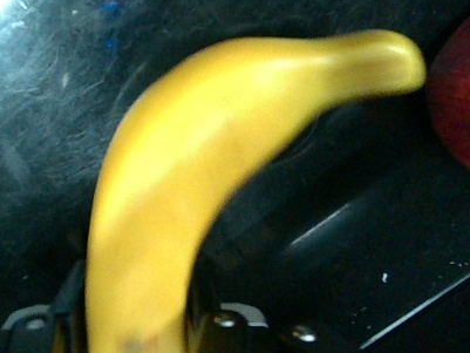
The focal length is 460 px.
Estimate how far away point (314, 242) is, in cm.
17.7
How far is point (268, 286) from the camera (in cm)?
18.0
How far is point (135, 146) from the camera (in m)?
0.12
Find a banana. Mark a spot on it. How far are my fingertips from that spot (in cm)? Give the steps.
Where the fingertips would meet: at (143, 285), depth ~ 16.4 cm
Banana: at (181, 180), depth ~ 12.2 cm
Forward = object depth - fingertip depth = 12.2 - 16.4 = -4.2 cm
Right of the fingertips ~ 1.3 cm
Down from the fingertips ~ -4.5 cm
Distance = sqrt(forward**2 + right**2 + down**2) = sqrt((-4.2)**2 + 1.3**2 + (-4.5)**2) = 6.3 cm
